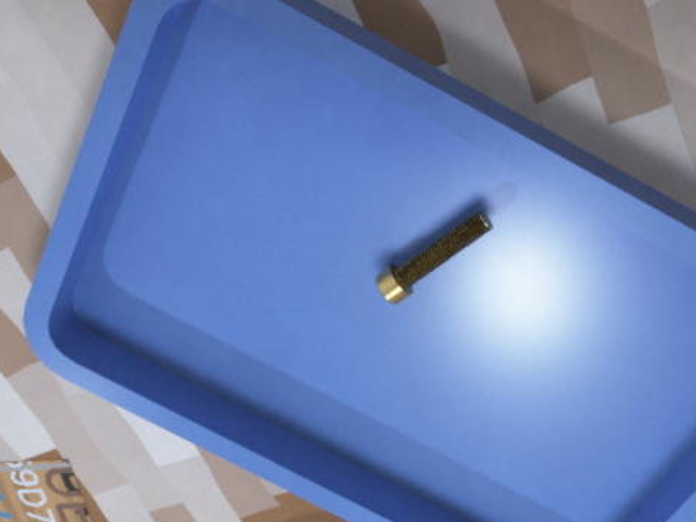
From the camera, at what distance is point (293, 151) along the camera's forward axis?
20.9 cm

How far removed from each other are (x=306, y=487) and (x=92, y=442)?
0.08m

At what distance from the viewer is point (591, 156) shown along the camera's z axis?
0.20 m

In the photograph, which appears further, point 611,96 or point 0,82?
point 0,82

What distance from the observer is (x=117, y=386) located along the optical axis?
0.23 meters

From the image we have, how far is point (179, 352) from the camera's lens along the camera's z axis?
0.24m

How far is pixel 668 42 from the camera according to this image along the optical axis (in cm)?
18.8

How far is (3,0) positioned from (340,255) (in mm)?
105

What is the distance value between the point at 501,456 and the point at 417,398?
0.03 m

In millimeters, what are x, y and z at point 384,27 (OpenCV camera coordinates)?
(9, -55, 196)

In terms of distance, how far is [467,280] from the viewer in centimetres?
21.7

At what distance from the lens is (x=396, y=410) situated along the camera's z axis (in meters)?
0.24

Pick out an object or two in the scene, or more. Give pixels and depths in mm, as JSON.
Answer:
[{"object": "tray", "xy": [447, 394], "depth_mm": 232}, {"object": "bolt", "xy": [430, 258], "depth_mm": 208}]

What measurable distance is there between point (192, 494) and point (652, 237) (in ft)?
0.54

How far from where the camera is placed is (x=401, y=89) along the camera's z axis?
0.18 m

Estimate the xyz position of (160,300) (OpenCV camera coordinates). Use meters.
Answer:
(-0.053, 0.011, 0.234)
